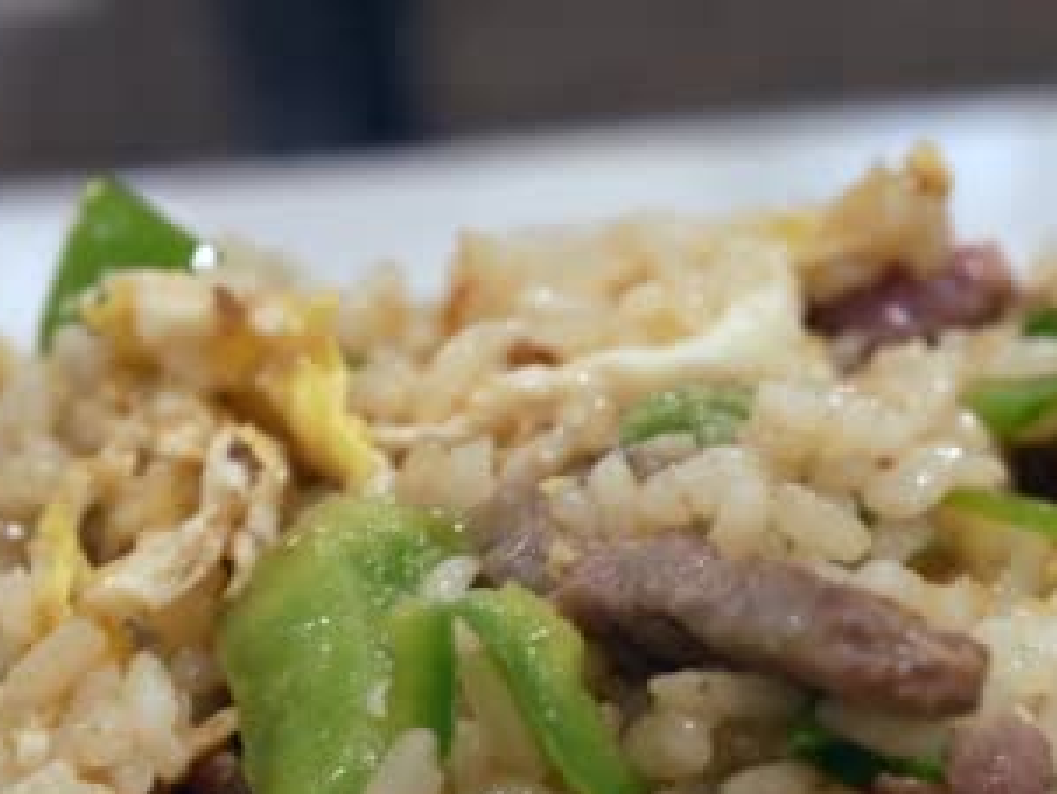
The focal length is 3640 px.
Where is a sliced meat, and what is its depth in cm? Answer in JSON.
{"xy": [768, 624], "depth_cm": 25.2}
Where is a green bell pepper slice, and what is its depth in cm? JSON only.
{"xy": [320, 683], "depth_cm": 26.4}
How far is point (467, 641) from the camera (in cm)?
25.9
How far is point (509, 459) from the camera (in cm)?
28.4
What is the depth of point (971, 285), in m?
0.320
